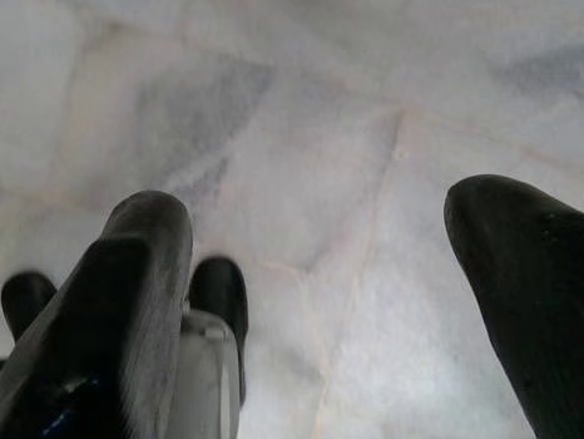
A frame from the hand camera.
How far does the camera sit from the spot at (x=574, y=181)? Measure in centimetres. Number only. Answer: 69.2
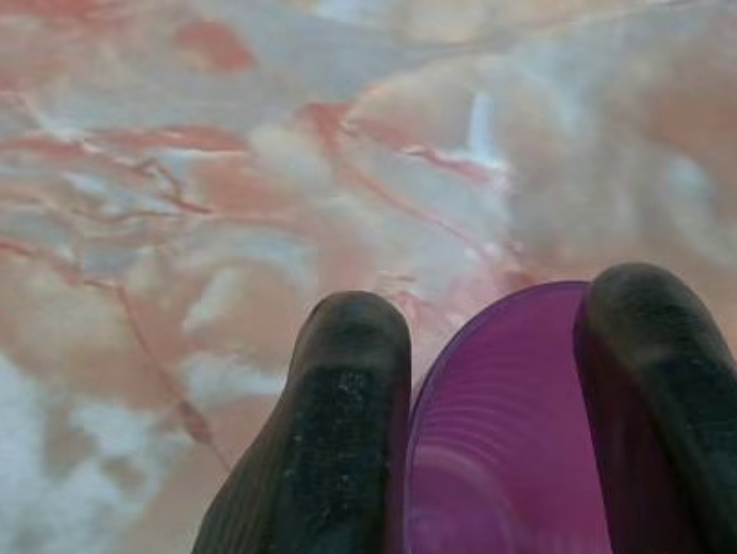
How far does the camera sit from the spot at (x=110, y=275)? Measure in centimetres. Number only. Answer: 21.3
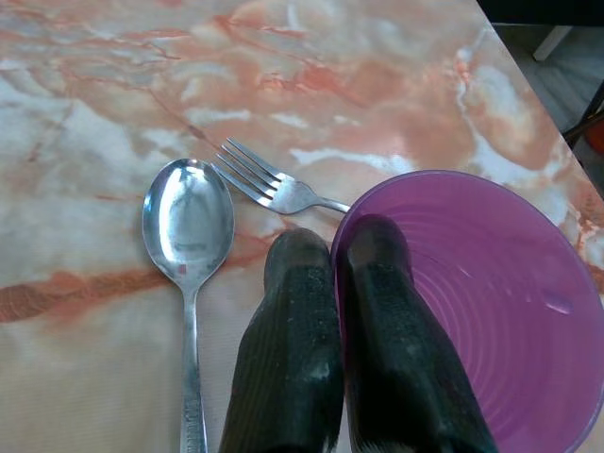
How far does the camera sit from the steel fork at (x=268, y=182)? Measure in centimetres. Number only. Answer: 20.4
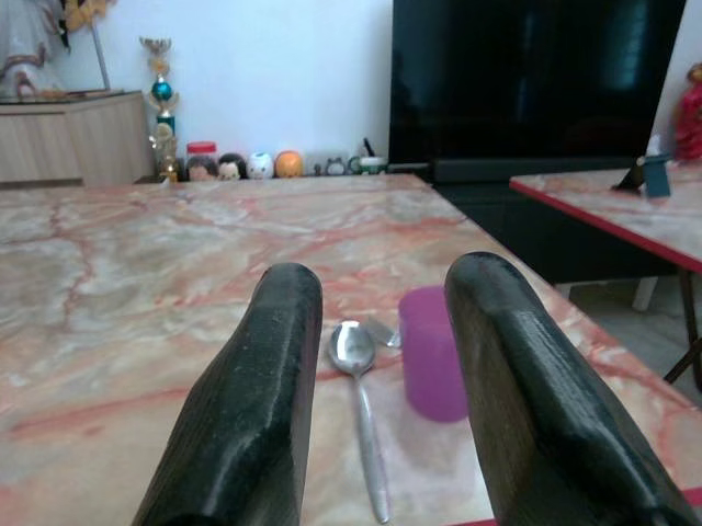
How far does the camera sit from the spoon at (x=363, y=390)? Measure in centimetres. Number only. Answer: 36.0
